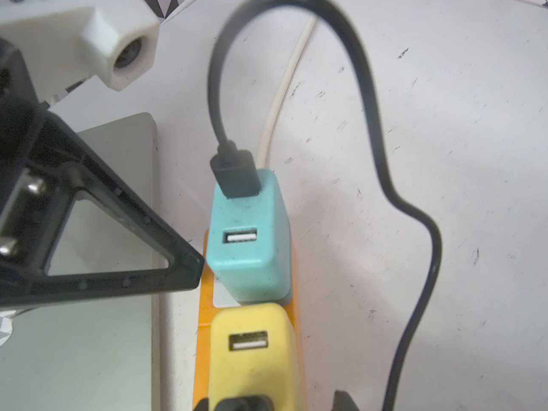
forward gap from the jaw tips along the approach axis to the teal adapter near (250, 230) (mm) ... 32
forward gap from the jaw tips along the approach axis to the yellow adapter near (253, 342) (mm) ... 8
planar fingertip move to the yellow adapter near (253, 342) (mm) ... 2 right, 19 up
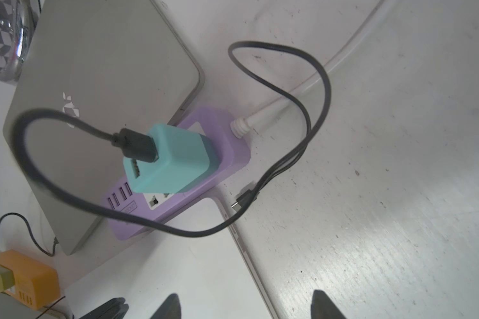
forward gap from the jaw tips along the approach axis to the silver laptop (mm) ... 175
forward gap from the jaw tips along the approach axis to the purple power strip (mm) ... 97
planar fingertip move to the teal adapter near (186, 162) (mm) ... 23 left, 38 up
